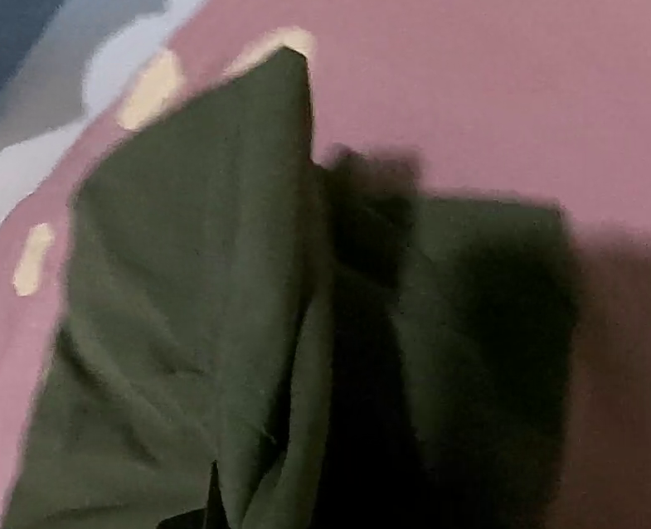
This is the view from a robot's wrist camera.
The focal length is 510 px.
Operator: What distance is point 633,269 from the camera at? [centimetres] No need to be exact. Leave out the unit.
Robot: 11
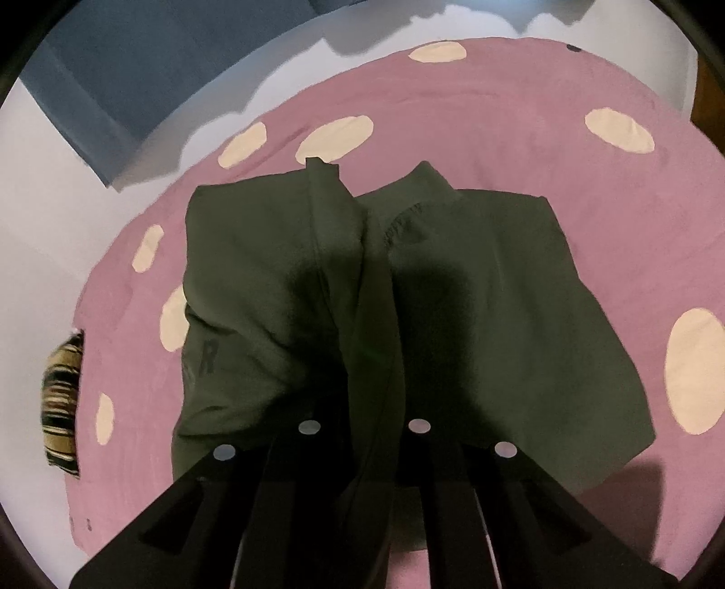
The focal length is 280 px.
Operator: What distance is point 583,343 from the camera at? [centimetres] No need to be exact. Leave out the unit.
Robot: 12
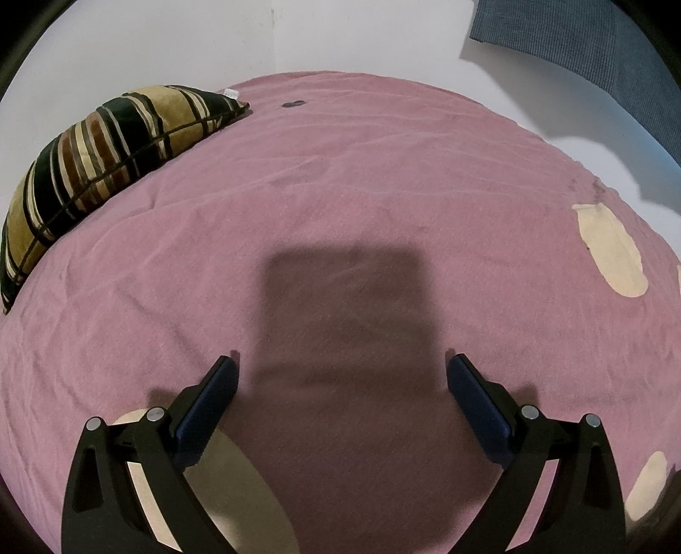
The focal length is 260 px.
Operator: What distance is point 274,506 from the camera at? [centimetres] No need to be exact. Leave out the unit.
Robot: 6
